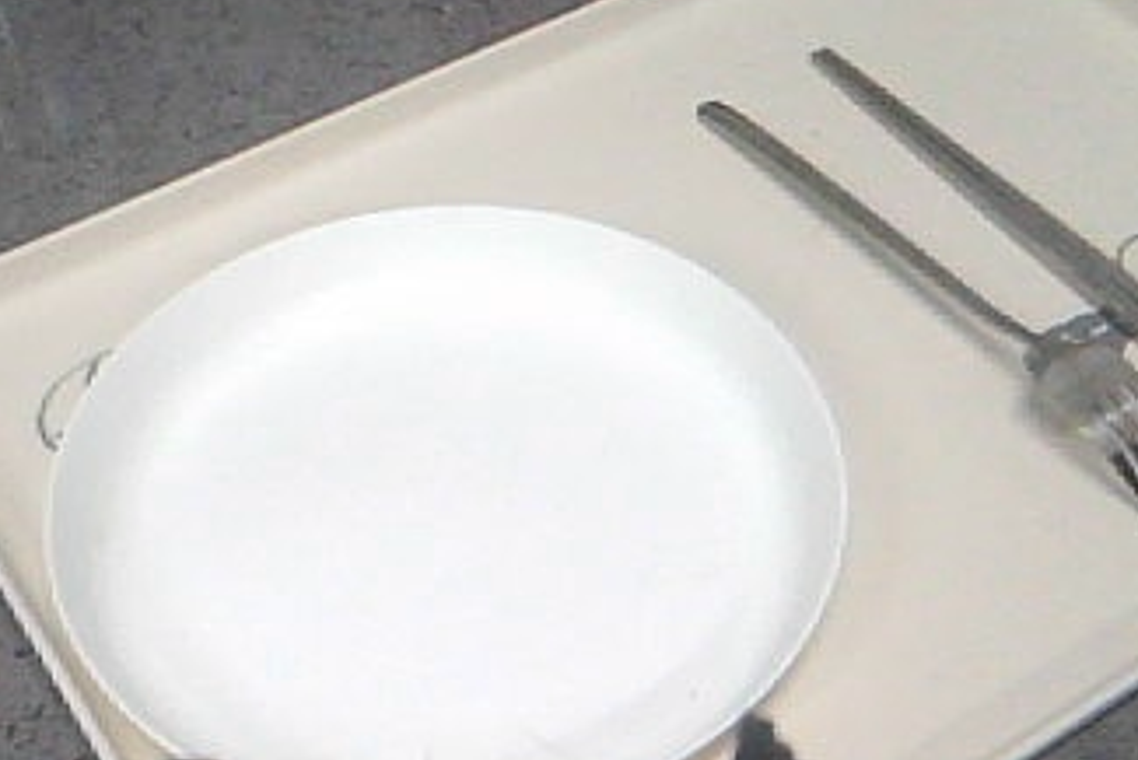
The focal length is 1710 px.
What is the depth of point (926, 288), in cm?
45.5
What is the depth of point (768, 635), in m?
0.375
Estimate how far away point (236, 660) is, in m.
0.384
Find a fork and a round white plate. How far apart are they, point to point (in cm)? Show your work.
Fork: at (1094, 394), depth: about 41.0 cm
Round white plate: at (446, 523), depth: about 40.7 cm
Gap across the image: about 15.7 cm
Depth gap = 41.0 - 40.7 = 0.3 cm
Total distance = sqrt(gap across the image^2 + depth gap^2) = sqrt(15.7^2 + 0.3^2) = 15.7 cm
